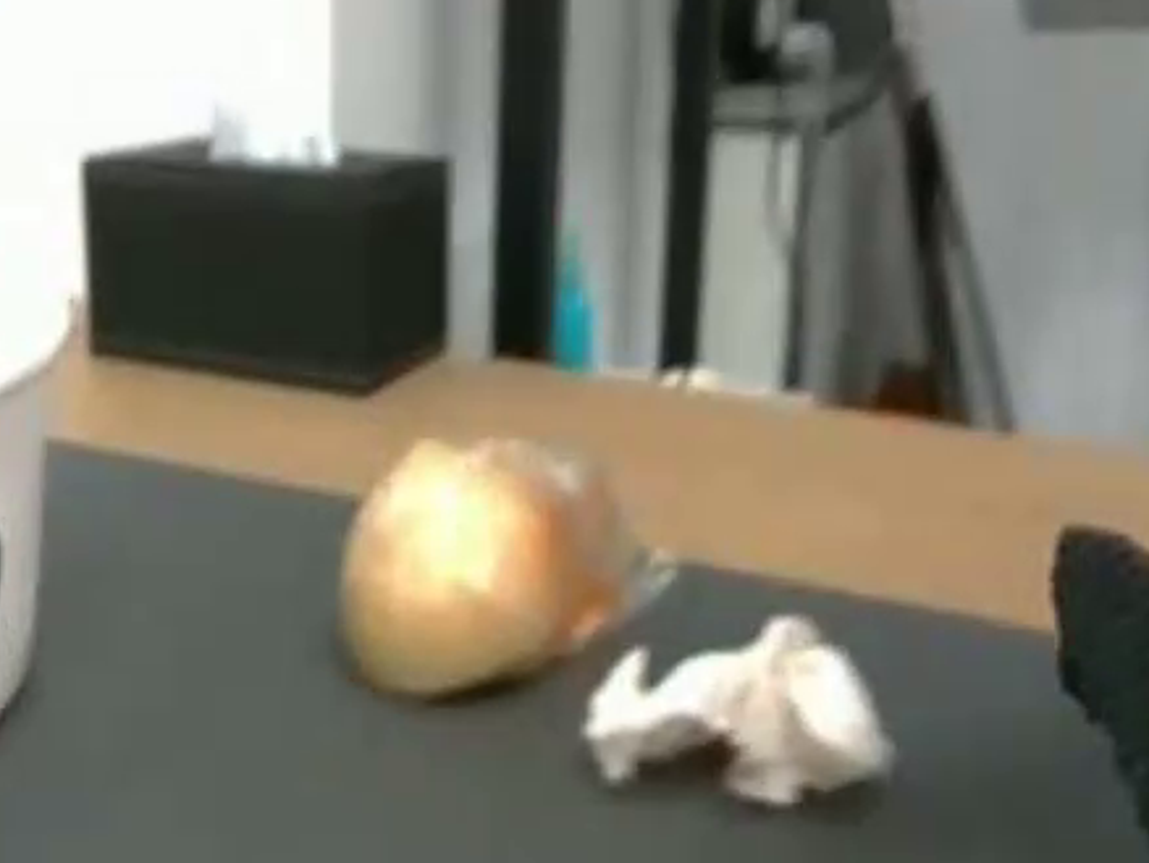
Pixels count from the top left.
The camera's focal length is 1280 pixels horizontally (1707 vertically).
Could you tell me whether the beige plastic-wrapped ball would fit into a gap 40 mm wide?
No.
Can you tell how far the white tissue at (788,701) is from the camera?
Roughly 377 mm.
